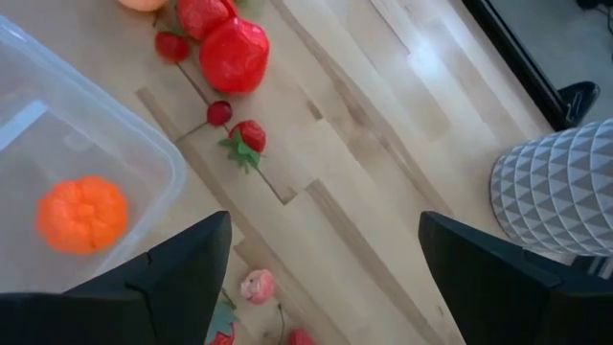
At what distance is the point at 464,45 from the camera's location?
396 mm

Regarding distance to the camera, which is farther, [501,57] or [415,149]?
[501,57]

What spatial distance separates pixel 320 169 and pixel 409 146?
0.357ft

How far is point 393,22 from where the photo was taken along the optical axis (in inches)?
14.44

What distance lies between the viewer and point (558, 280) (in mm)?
62

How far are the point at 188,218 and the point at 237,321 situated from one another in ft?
0.31

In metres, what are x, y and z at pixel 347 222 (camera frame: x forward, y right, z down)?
(0.299, 0.040, 0.049)

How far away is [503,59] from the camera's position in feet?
1.36

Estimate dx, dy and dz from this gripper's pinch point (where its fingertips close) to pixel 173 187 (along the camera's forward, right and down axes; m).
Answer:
(0.085, -0.092, -0.009)

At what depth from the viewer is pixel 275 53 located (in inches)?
12.26

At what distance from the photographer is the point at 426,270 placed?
316 millimetres

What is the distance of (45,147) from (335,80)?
25.9 centimetres

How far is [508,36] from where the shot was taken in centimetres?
40.2

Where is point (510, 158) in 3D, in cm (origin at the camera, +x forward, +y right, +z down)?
(34.8, 23.1, -1.5)

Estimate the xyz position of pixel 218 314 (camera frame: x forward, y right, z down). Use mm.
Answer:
(236, -65, 109)

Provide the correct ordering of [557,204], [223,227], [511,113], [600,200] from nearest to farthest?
[223,227], [600,200], [557,204], [511,113]

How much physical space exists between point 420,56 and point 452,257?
0.34 meters

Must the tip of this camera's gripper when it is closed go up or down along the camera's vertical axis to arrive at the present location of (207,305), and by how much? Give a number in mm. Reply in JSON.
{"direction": "down", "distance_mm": 18}

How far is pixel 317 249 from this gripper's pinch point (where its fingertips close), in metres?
0.18

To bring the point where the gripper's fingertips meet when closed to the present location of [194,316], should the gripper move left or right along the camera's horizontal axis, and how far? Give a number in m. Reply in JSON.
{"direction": "left", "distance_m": 0.038}

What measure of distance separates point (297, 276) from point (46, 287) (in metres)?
0.19

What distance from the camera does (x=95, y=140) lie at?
9.72 inches

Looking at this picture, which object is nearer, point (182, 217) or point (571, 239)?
point (182, 217)

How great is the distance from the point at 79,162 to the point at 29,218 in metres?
0.05

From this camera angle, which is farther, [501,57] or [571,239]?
[501,57]

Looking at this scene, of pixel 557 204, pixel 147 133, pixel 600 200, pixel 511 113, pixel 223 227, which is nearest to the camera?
pixel 223 227

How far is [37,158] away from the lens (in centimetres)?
23.2
